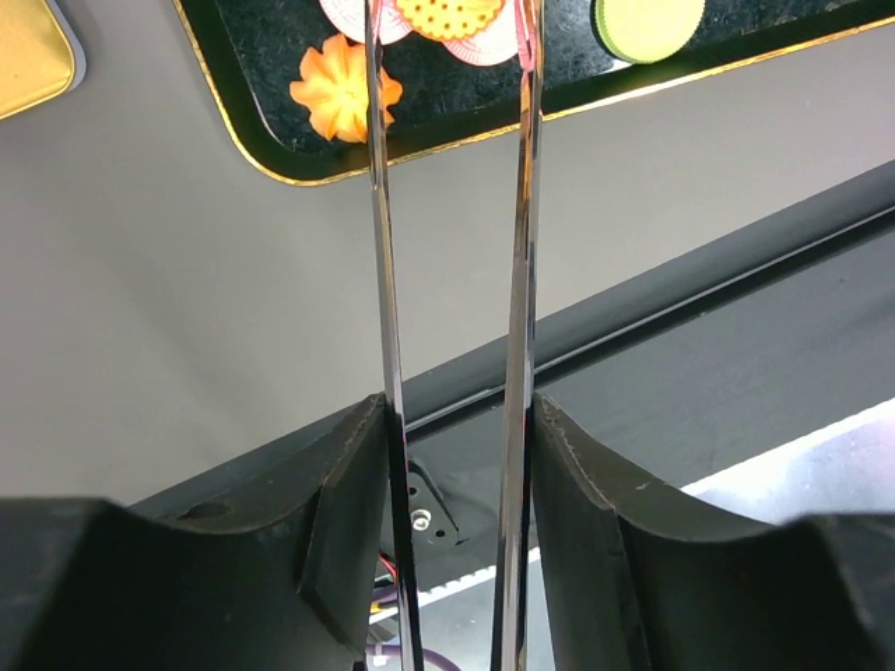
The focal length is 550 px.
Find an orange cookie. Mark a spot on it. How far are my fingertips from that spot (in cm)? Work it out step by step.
Where the fingertips would meet: pixel (458, 406), depth ~ 14.9 cm
Orange cookie: pixel (439, 20), depth ~ 21.2 cm
Forward = object depth - fingertip depth = 21.2 - 14.9 = 6.3 cm
Right of the fingertips ~ -0.7 cm
Down from the fingertips ~ -14.3 cm
Total distance = sqrt(forward**2 + right**2 + down**2) = sqrt(6.3**2 + (-0.7)**2 + (-14.3)**2) = 15.6 cm
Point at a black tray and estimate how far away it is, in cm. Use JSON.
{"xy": [249, 42], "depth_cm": 22.5}
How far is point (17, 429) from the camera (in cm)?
29.9
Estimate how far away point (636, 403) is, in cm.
32.8
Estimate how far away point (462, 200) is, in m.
0.268
